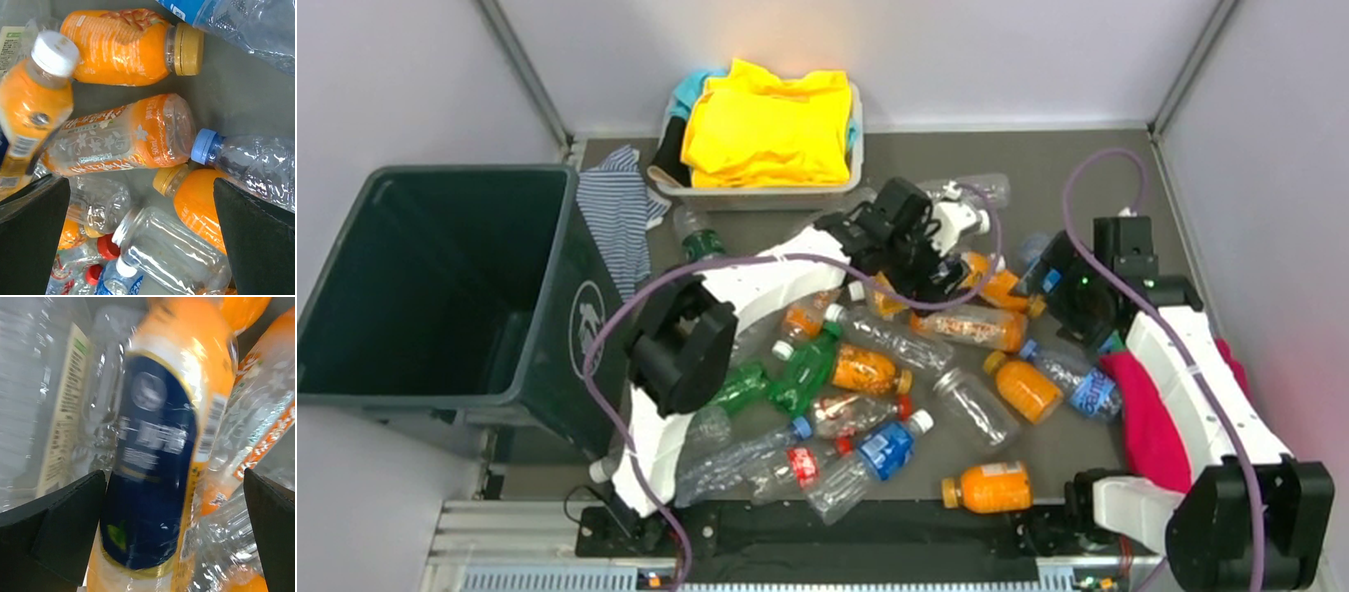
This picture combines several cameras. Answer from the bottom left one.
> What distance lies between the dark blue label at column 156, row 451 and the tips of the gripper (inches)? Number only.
1.6
